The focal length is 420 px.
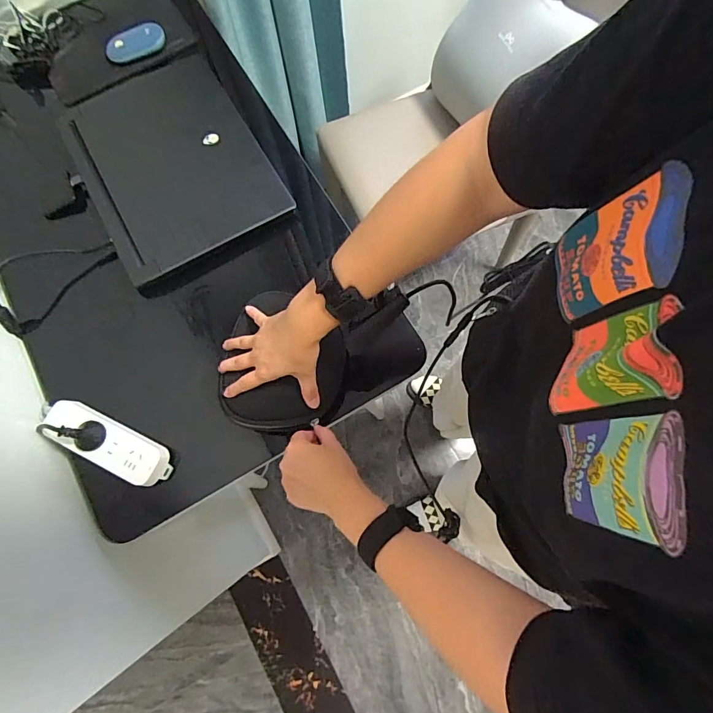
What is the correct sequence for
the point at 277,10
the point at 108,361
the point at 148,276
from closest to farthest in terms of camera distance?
the point at 148,276, the point at 108,361, the point at 277,10

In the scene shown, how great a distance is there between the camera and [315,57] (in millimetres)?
1076

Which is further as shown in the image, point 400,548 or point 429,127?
point 429,127

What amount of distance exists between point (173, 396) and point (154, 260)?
10.11 inches

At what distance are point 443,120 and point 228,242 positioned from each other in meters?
0.859

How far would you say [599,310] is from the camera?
249 mm

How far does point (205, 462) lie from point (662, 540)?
2.429ft

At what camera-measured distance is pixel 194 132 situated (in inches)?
26.90

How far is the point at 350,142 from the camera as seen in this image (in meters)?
1.133

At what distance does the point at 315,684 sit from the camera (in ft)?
3.817

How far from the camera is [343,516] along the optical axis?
0.416 meters

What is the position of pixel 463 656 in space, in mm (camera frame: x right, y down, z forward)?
(76, 212, 295)

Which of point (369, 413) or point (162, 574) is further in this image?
point (369, 413)

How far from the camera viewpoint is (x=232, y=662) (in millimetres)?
1194

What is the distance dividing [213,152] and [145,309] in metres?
0.284

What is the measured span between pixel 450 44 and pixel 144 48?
1.982 feet

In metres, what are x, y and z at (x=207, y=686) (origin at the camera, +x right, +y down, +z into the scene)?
(-0.414, 0.920, 1.165)

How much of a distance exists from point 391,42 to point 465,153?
4.518 ft

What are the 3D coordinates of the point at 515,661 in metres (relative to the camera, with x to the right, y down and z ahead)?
(0.102, 0.196, 0.269)

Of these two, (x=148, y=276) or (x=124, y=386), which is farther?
(x=124, y=386)

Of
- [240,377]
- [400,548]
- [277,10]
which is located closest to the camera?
[400,548]

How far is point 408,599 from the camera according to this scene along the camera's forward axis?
0.336 metres

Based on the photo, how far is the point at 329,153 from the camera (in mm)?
1138
